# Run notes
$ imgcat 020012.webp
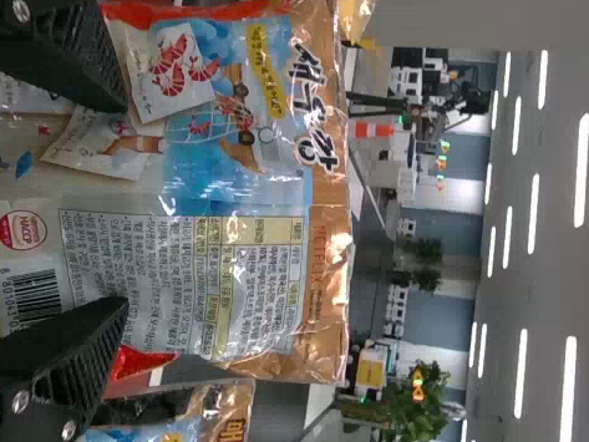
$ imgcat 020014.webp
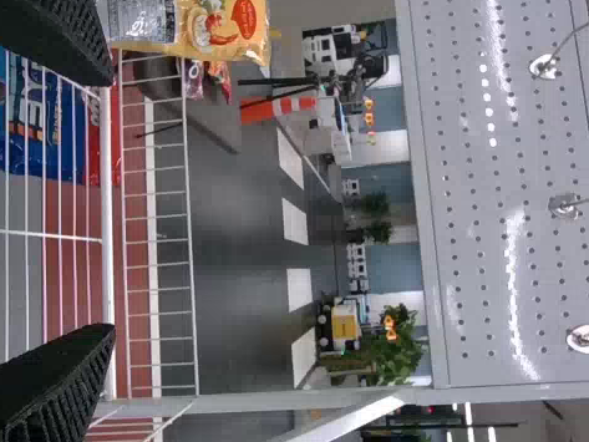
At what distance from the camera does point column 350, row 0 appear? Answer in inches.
The depth is 87.8 in.
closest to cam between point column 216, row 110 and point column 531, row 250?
Point column 531, row 250 is the nearer one.
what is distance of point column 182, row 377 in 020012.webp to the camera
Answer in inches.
6.9 in or so.
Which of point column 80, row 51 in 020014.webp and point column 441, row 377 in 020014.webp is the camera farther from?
My answer is point column 441, row 377 in 020014.webp.
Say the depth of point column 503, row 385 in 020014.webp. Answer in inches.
The camera is 18.5 in from point column 503, row 385 in 020014.webp.
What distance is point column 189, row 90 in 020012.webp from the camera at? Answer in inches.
Around 6.2 in.
